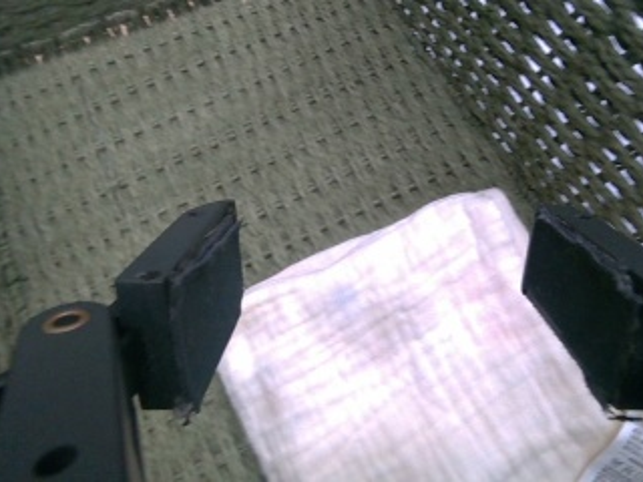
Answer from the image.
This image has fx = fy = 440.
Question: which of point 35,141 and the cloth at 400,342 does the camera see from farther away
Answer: point 35,141

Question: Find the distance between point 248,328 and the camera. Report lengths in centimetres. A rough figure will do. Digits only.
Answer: 18

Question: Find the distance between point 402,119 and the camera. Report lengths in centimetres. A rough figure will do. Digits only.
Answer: 24

